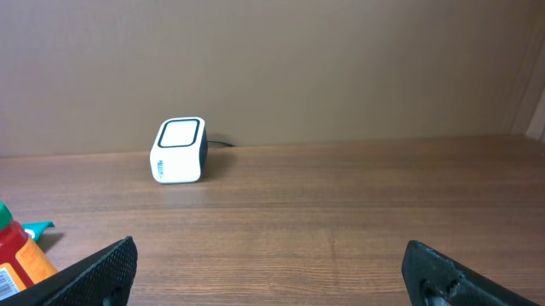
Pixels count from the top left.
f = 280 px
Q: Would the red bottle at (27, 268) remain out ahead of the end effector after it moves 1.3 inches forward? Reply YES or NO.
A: YES
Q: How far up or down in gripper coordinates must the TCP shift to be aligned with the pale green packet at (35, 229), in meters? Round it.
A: Down: 0.18 meters
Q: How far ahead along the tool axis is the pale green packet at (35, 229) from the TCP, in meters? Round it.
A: Around 0.22 meters
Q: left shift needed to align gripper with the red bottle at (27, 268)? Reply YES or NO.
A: YES
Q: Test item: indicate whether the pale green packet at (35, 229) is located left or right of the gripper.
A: Left
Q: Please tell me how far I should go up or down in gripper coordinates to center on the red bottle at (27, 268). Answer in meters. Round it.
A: Down: 0.09 meters
